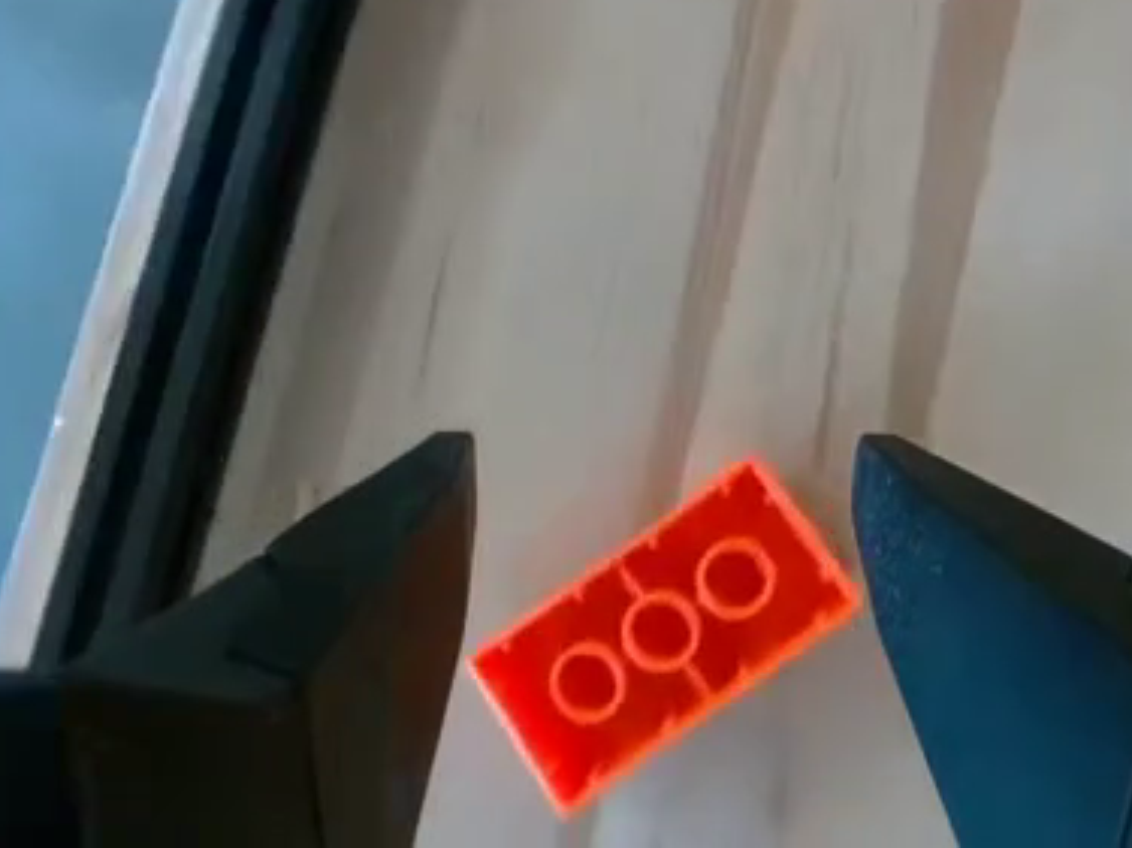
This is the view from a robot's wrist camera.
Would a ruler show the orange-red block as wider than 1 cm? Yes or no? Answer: Yes.
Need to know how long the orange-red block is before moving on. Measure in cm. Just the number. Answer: 6.4
